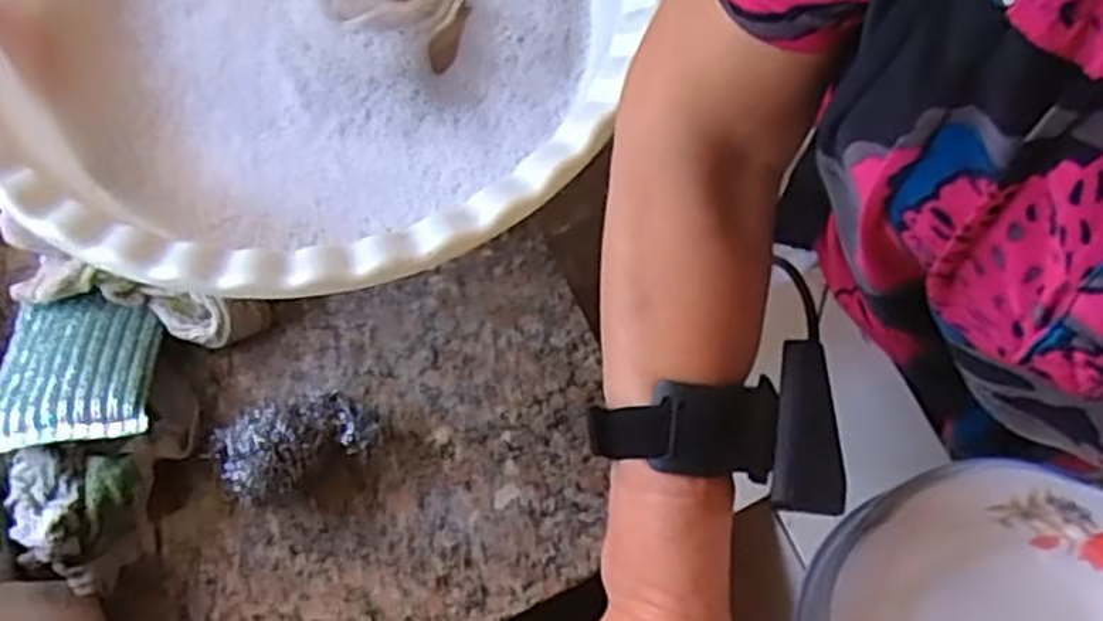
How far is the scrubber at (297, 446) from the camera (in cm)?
46.5
